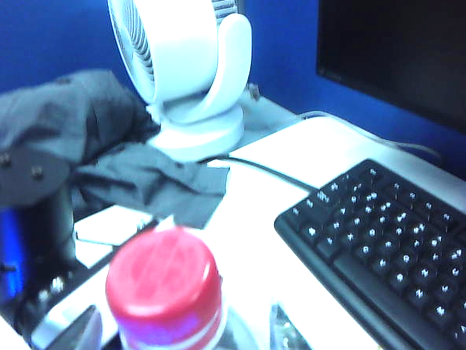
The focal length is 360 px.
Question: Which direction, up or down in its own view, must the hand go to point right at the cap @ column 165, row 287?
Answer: Up

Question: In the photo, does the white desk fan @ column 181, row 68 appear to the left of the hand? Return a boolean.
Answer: True

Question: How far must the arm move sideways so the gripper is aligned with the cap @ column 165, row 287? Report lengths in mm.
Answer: Left by 3 mm

